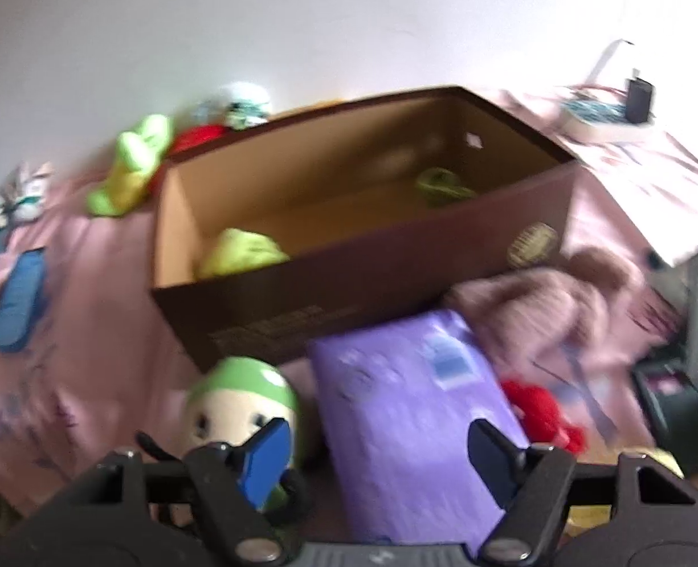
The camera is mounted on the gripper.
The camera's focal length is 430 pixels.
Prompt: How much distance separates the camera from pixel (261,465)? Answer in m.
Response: Pixel (261,465) sits about 0.108m away.

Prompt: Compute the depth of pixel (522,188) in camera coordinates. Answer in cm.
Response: The depth is 26.3cm.

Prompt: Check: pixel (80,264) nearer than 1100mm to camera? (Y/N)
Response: Y

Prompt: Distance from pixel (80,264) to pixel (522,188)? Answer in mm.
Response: 511mm or so.

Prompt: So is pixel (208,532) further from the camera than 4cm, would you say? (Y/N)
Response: Y

